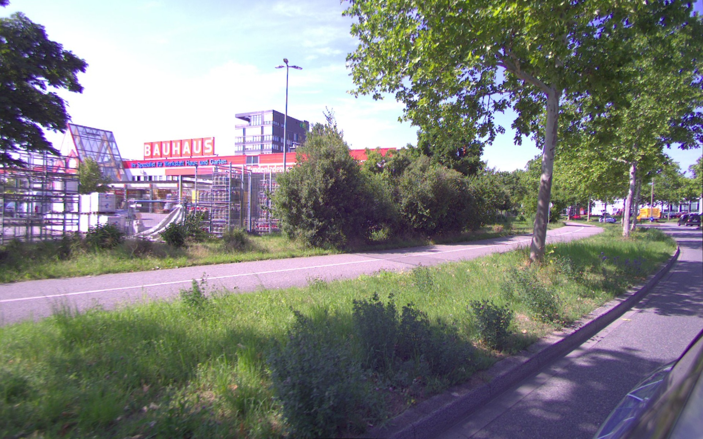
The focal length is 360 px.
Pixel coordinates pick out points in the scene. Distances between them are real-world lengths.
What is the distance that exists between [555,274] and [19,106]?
14765mm

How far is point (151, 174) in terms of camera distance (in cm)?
6451

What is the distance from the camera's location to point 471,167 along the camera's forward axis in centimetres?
3061

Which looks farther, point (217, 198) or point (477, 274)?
point (217, 198)

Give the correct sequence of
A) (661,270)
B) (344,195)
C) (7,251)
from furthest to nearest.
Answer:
(344,195) > (661,270) > (7,251)

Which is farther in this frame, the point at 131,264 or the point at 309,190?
the point at 309,190

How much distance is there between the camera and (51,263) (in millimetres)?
8001

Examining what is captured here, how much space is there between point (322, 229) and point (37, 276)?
781 cm

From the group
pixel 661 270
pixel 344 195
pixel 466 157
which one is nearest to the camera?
pixel 661 270

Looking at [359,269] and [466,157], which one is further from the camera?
[466,157]

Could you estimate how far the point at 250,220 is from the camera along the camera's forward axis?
24.8 metres

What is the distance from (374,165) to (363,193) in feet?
8.09

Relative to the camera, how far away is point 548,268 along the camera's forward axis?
344 inches

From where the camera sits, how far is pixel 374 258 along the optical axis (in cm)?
1096

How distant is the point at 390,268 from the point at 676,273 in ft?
26.5

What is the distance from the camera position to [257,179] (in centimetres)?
2157

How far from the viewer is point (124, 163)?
67.8 meters

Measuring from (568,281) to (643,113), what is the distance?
58.7 feet

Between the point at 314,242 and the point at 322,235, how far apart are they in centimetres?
41

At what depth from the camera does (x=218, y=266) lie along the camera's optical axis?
904cm

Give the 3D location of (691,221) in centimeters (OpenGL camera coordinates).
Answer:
(5242, -85, -5522)

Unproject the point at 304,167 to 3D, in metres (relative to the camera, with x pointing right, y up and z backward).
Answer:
(-1.49, 1.62, -12.75)

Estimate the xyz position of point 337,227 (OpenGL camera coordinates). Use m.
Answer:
(-0.35, -0.46, -14.07)
